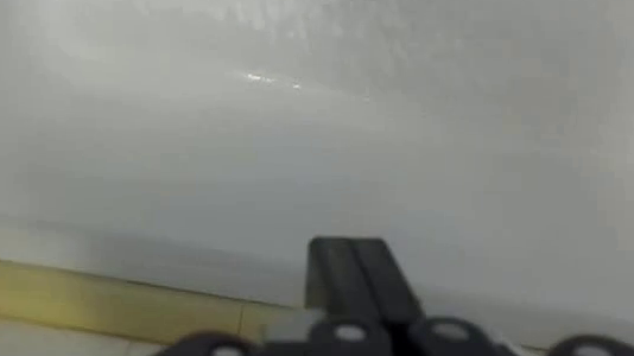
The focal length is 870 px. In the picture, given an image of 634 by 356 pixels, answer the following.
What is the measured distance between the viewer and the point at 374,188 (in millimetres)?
503

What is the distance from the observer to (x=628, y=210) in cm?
54.4

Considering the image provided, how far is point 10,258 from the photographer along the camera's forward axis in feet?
1.367

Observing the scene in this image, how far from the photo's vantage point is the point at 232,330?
16.43 inches

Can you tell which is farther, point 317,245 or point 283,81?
point 283,81

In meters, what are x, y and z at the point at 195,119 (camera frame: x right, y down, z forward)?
(-0.074, -0.036, 0.524)

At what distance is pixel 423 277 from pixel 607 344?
12.36 inches

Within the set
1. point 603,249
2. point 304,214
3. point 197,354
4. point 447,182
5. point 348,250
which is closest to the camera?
point 197,354

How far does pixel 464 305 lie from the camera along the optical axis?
1.444ft

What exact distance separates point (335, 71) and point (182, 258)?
0.175 m

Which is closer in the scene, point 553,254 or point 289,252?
point 289,252

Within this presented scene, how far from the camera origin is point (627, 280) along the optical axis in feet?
1.558

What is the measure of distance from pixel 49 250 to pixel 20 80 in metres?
0.128

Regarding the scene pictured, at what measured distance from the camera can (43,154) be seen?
45.8 cm

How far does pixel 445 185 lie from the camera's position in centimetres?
52.6

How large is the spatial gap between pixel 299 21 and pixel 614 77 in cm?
18.9

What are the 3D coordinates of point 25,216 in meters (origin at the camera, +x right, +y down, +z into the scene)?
(-0.145, 0.019, 0.419)

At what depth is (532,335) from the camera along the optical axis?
1.455ft

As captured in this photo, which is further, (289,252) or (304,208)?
(304,208)

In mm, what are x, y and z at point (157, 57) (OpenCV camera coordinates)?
(-98, -74, 529)

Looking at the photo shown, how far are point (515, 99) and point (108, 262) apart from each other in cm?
27.3

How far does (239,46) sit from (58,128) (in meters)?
0.122

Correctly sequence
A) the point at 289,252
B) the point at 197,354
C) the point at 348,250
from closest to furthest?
1. the point at 197,354
2. the point at 348,250
3. the point at 289,252
